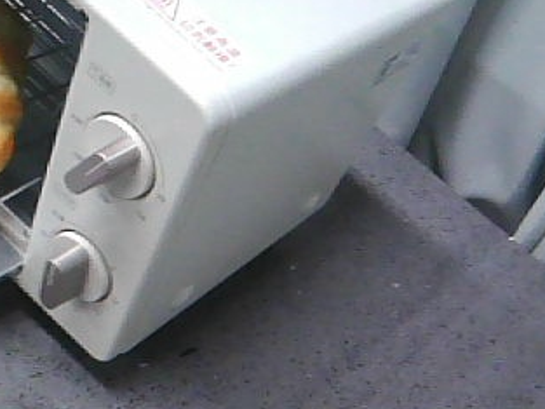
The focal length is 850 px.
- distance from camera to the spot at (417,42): 45 centimetres
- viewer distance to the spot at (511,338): 60 centimetres
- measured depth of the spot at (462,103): 70 centimetres
